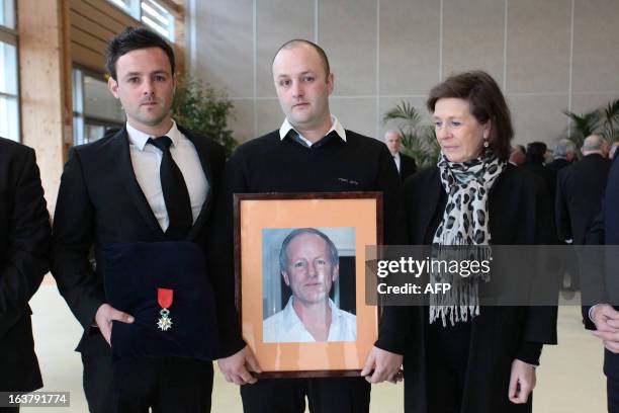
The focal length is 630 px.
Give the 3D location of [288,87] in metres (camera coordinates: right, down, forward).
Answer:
(-0.07, -0.39, 2.05)

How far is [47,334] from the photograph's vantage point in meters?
5.53

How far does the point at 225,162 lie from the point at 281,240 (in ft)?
1.42

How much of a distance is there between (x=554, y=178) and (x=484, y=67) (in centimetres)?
545

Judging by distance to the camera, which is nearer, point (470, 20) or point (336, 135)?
point (336, 135)

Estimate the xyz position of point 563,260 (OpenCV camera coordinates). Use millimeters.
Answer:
(869, 185, 2145)

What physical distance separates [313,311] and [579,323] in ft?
16.1

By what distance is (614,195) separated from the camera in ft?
6.73

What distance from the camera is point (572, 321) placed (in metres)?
6.18

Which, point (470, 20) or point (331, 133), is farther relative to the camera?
point (470, 20)

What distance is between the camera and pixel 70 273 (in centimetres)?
205

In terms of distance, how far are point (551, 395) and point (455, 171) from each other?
2642 millimetres

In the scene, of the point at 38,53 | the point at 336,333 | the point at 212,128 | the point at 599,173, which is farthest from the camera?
the point at 212,128

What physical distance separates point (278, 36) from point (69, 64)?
5317 mm

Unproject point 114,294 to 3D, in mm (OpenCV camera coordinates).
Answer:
(-603, 271, 1944)

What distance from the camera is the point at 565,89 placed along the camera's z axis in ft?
40.9

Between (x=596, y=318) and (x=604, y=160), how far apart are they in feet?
16.0

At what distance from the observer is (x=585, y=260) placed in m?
2.11

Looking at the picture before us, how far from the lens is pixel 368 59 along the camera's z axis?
1273cm

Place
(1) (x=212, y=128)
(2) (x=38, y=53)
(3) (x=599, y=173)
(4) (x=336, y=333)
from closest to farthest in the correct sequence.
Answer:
(4) (x=336, y=333) → (3) (x=599, y=173) → (2) (x=38, y=53) → (1) (x=212, y=128)

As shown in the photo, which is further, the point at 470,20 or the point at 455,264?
the point at 470,20

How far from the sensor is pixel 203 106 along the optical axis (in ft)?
37.7

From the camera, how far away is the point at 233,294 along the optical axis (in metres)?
2.02
